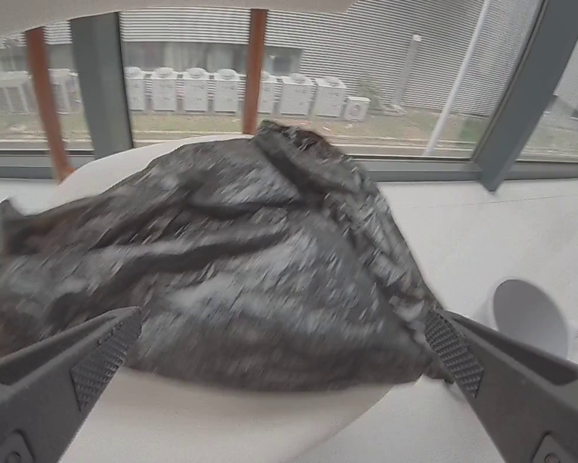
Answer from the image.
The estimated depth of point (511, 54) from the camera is 86.7 cm.
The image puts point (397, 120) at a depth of 102.8 cm.
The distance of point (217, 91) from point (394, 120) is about 63.5 cm.
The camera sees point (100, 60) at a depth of 55.4 cm.
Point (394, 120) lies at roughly 103.0 cm from the camera.
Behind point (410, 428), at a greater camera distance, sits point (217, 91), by 22.2 cm.
